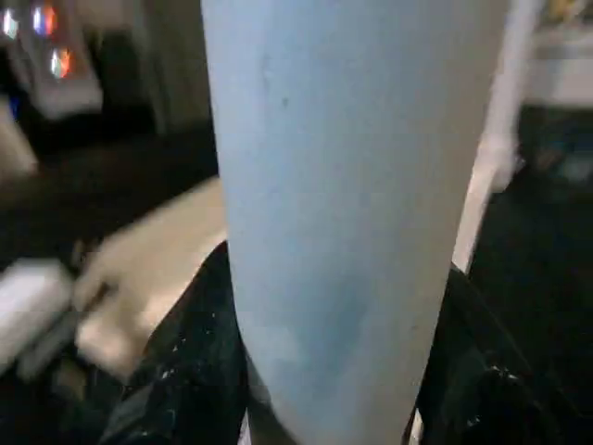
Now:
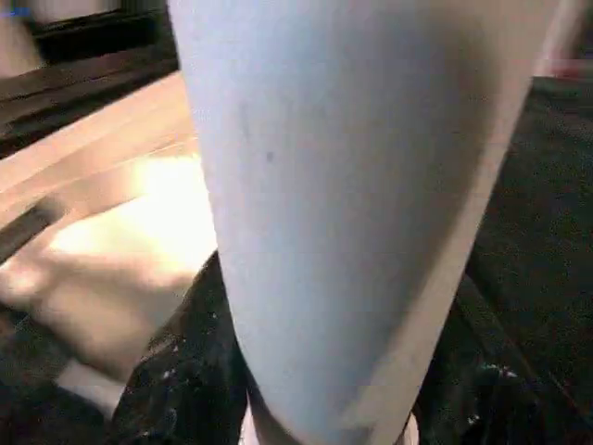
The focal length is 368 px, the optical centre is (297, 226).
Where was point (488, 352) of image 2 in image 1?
on the gripper
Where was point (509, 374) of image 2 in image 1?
on the gripper
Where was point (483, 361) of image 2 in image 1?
on the gripper
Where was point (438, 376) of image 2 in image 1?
on the gripper
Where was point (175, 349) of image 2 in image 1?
on the gripper
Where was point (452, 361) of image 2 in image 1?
on the gripper
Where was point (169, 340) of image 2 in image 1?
on the gripper
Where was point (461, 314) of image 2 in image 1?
on the gripper
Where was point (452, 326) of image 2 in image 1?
on the gripper
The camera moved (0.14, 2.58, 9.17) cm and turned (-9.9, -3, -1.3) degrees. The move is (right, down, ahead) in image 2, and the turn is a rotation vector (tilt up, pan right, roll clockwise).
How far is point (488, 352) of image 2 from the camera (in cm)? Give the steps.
Same point in image 1: it moves with the camera, so can't triangulate
Depth by eye ≈ 6.1 cm
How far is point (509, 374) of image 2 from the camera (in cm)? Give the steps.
Same point in image 1: it moves with the camera, so can't triangulate
Depth by eye ≈ 5.8 cm
